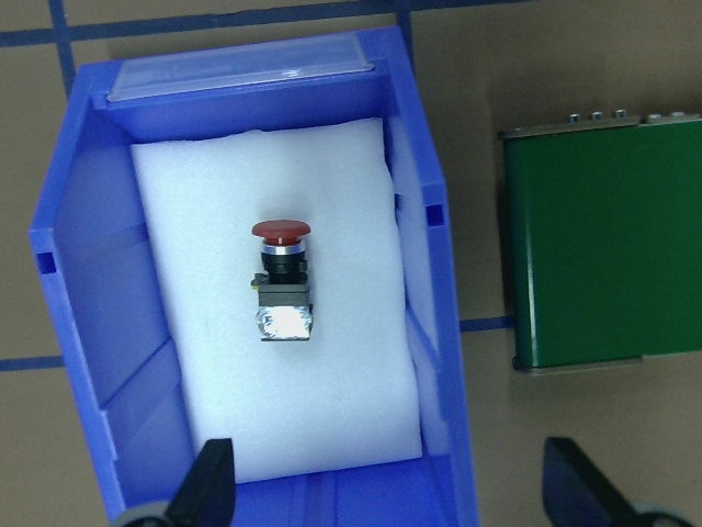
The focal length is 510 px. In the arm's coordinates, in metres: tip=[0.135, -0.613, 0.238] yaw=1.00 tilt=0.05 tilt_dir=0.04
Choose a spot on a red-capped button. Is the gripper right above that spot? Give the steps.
Red-capped button: pixel (276, 231)
Spot straight below the gripper: (365, 303)
Error right in the image ~ -0.056 m
Error up in the image ~ 0.056 m
Image right, in the arm's axes = (cos(yaw), sin(yaw)) = (cos(1.00), sin(1.00)) = (0.540, 0.841)
Image up, in the arm's axes = (-sin(yaw), cos(yaw)) = (-0.841, 0.540)
Move = error right * image right + error up * image up = -0.056 * (0.540, 0.841) + 0.056 * (-0.841, 0.540) = (-0.077, -0.017) m
New position = tip + move = (0.135, -0.613) + (-0.077, -0.017) = (0.058, -0.630) m
Length of the move = sqrt((-0.077)**2 + (-0.017)**2) = 0.079 m
Lined up (within 0.02 m)? 0.079 >= 0.02, so no
